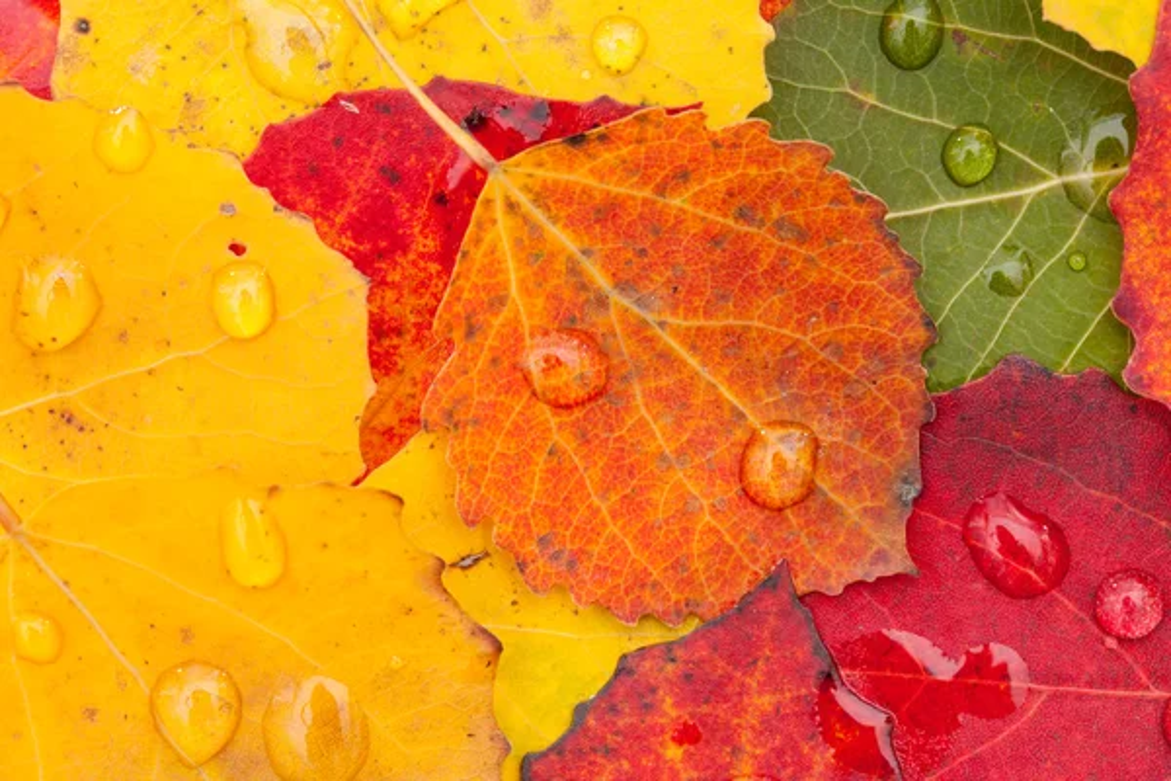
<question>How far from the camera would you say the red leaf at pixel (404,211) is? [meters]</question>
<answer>Approximately 0.18 meters.</answer>
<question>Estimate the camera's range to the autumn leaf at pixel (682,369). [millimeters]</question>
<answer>It's 170 millimeters away.</answer>
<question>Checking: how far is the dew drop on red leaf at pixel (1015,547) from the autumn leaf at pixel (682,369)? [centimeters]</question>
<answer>Just about 4 centimeters.</answer>
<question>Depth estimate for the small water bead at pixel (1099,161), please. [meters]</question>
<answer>The camera is 0.18 meters from the small water bead at pixel (1099,161).</answer>
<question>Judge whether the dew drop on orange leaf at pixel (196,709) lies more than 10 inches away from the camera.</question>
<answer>no</answer>
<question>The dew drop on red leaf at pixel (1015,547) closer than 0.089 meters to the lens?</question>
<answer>no</answer>
